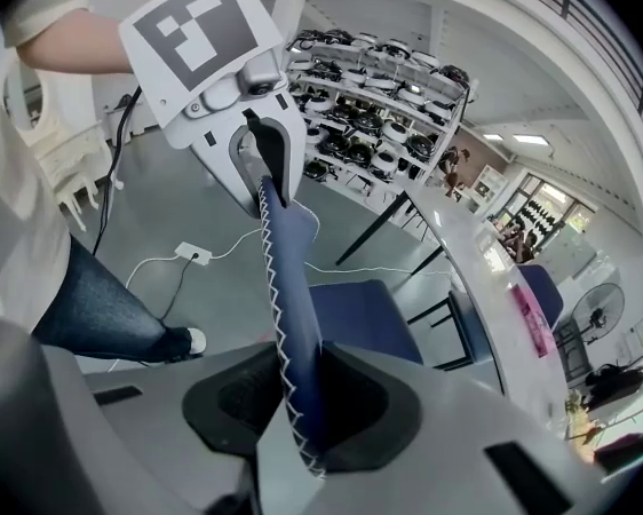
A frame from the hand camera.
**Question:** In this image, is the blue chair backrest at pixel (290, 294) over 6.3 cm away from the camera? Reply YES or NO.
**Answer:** YES

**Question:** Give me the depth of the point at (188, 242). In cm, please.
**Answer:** 100.3 cm

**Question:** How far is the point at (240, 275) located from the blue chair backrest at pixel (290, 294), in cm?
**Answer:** 100.8 cm

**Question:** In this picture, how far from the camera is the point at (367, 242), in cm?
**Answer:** 158.7 cm

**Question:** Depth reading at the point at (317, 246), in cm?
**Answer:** 136.5 cm

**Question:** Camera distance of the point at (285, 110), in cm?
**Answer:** 12.4 cm

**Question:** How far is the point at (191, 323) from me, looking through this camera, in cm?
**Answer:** 72.3 cm

